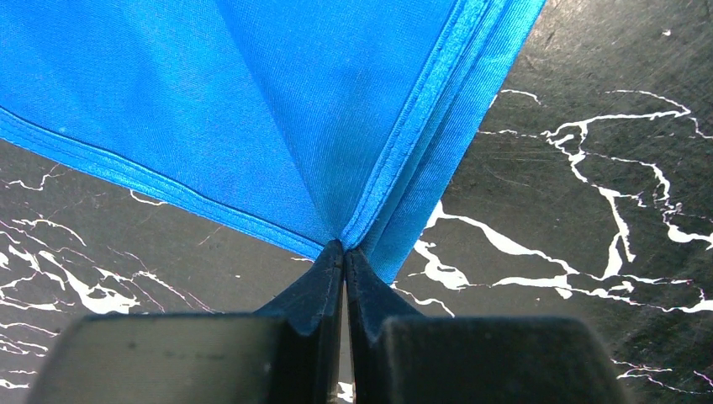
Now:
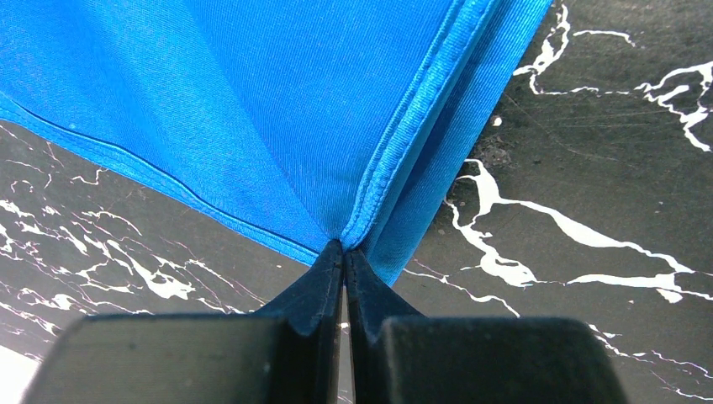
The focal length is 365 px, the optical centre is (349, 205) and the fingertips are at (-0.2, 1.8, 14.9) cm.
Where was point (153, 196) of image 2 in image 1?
[109, 204]
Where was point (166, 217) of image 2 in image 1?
[120, 226]
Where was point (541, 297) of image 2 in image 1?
[472, 298]
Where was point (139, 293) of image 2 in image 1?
[69, 310]
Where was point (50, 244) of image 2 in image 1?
out of view
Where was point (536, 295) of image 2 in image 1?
[468, 297]
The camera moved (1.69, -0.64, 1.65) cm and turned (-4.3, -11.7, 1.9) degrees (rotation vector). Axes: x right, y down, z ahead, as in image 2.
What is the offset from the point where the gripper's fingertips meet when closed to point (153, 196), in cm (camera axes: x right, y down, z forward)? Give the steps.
Match in image 1: (109, 204)
Lens distortion: small
Without the rotation = (109, 204) rotated by (4.3, 11.7, -1.9) degrees = (204, 184)
Parallax in x = 204 − 153 = 51 px
Pixels from centre = 204 − 349 = -145 px
Depth = (focal length × move right − pixels from centre × move ahead) / parallax = (365 × 1.69 − (-145) × 1.65) / 51 = (616.85 − (-239.25)) / 51 = 856.1 / 51 = 16.8 cm
Right of the camera = (x − centre x) × depth / focal length = (153 − 349) × 16.8 / 365 = -9.0 cm
Down from the camera = (y − centre y) × depth / focal length = (196 − 205) × 16.8 / 365 = -0.4 cm
Offset = (right, down, depth) − fingertips = (-9.0, -0.4, 16.8) − (-0.2, 1.8, 14.9) = (-8.8, -2.2, 1.9) cm
Between the fingers? no
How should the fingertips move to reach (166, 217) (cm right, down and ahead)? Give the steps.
Match in image 1: (120, 226)
Lens distortion: small
Without the rotation = (120, 226) rotated by (4.3, 11.7, -1.9) degrees = (214, 203)
Parallax in x = 214 − 166 = 48 px
Pixels from centre = 214 − 349 = -135 px
Depth = (focal length × move right − pixels from centre × move ahead) / parallax = (365 × 1.69 − (-135) × 1.65) / 48 = (616.85 − (-222.75)) / 48 = 839.6 / 48 = 17.5 cm
Right of the camera = (x − centre x) × depth / focal length = (166 − 349) × 17.5 / 365 = -8.8 cm
Down from the camera = (y − centre y) × depth / focal length = (217 − 205) × 17.5 / 365 = 0.6 cm
Offset = (right, down, depth) − fingertips = (-8.8, 0.6, 17.5) − (-0.2, 1.8, 14.9) = (-8.6, -1.2, 2.6) cm
Between the fingers? no
